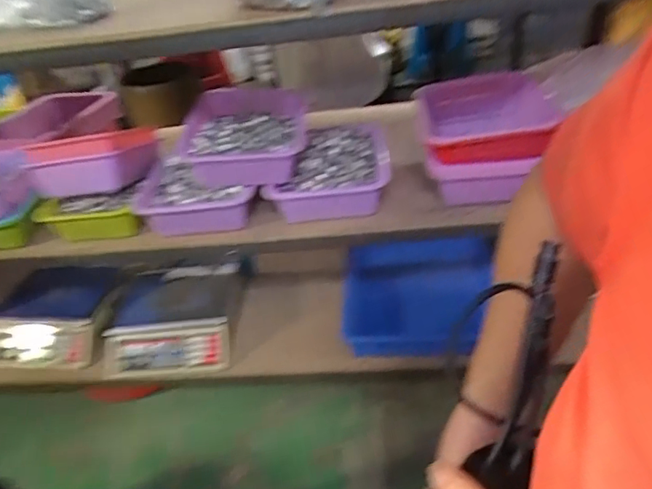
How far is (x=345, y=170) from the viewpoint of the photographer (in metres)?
0.871

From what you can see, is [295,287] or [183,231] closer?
[183,231]

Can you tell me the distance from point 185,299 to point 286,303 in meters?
0.262

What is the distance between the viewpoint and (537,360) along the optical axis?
31.4 centimetres

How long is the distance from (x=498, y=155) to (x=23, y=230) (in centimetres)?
86.1

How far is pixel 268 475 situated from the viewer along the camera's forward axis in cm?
110.4

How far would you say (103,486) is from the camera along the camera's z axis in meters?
1.091

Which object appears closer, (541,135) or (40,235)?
(541,135)

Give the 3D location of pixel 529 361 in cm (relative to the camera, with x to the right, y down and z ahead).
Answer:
(13.1, 7.5, 31.7)

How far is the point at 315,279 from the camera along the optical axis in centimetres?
131.5

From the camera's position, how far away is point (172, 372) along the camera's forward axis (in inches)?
44.75

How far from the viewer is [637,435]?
0.171 meters

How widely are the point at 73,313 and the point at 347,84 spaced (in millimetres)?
937

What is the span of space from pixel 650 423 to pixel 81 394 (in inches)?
55.01

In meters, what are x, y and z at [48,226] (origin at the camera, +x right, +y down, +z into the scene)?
(-0.520, -0.033, 0.918)

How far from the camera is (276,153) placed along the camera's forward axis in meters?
0.805

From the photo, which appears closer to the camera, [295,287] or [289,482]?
[289,482]

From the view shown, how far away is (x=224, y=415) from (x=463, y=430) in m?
0.961

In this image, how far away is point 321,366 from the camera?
1.137 metres

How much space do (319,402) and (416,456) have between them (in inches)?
10.78

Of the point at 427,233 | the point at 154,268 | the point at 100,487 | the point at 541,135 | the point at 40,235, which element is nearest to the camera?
the point at 541,135

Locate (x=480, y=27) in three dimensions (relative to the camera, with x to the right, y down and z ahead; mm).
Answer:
(606, -852, 1923)

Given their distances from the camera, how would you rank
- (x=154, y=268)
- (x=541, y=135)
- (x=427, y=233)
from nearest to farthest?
(x=541, y=135) < (x=427, y=233) < (x=154, y=268)
